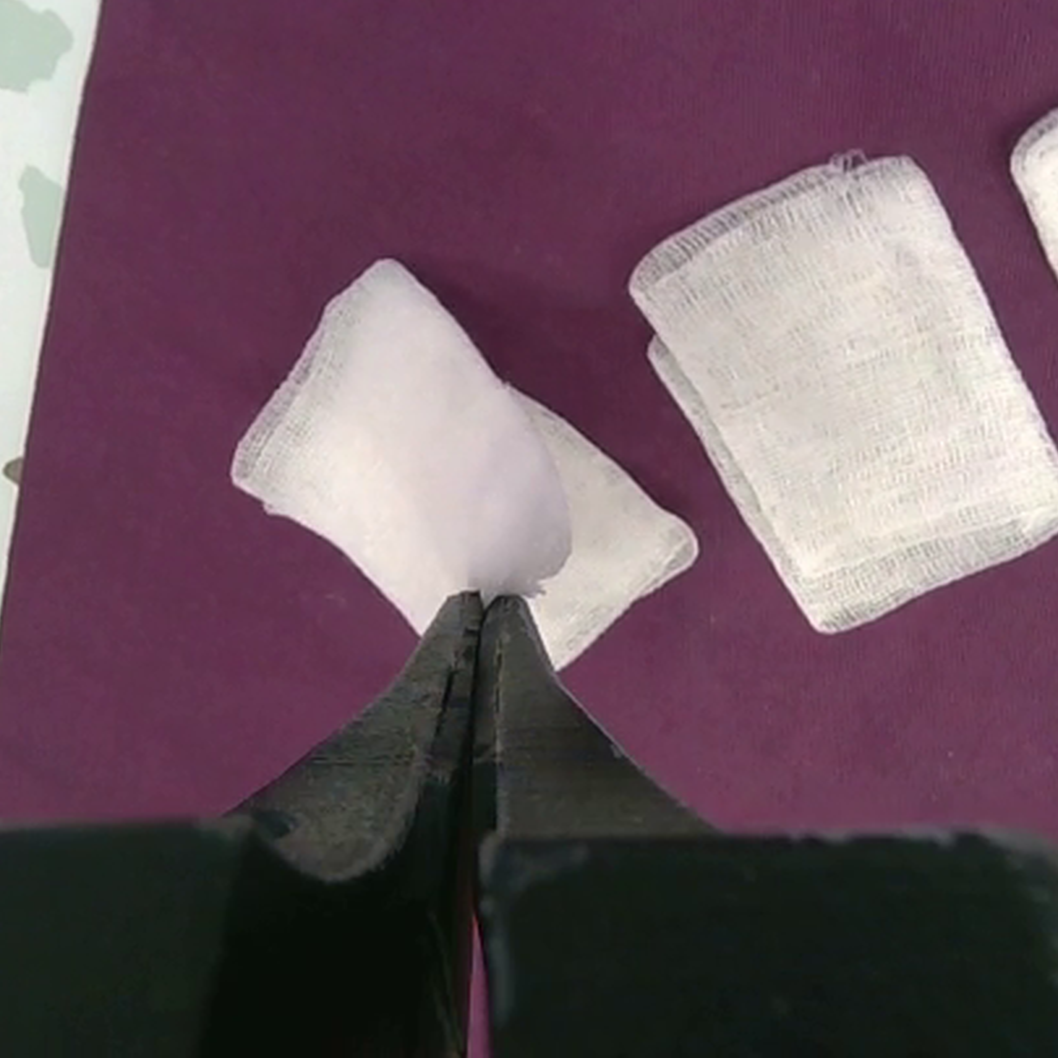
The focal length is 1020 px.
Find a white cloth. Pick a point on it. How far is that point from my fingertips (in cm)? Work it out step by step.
Where the fingertips would meet: at (490, 608), depth ~ 14.8 cm
White cloth: at (829, 351), depth ~ 16.3 cm
Ahead = object depth - fingertip depth = 16.3 - 14.8 = 1.5 cm
Right of the fingertips ~ 5.3 cm
Down from the fingertips ~ -3.8 cm
Straight-line distance = sqrt(ahead**2 + right**2 + down**2) = sqrt(1.5**2 + 5.3**2 + (-3.8)**2) = 6.7 cm
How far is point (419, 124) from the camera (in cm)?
16.3
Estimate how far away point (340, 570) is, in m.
0.203
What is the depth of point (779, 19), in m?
0.145
